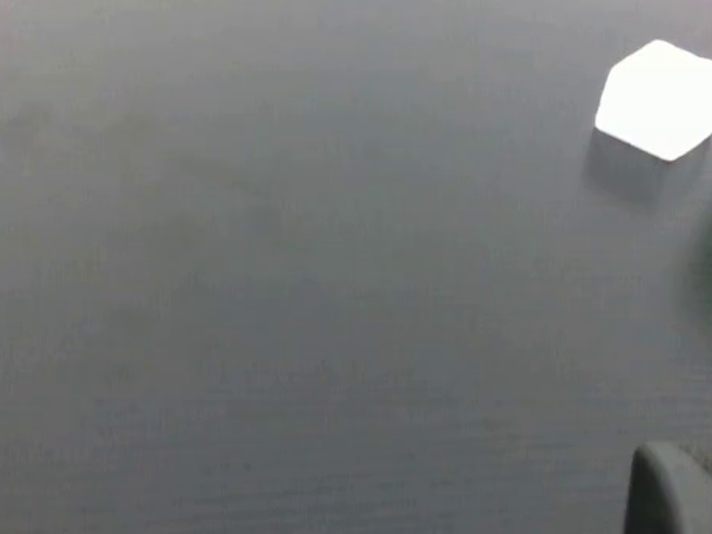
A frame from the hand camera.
| the spot at (58, 140) camera depth | 35.4 cm |
| the spot at (504, 128) vs the spot at (248, 249) farther | The spot at (504, 128) |
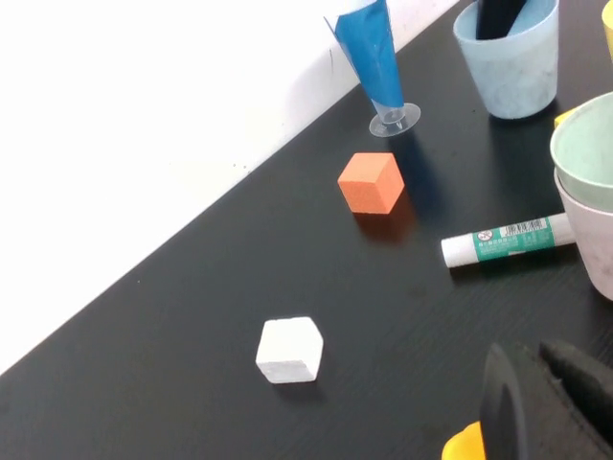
| the spot at (502, 281) camera depth | 39.0 cm |
| the spot at (337, 133) vs the spot at (300, 269) farther | The spot at (337, 133) |
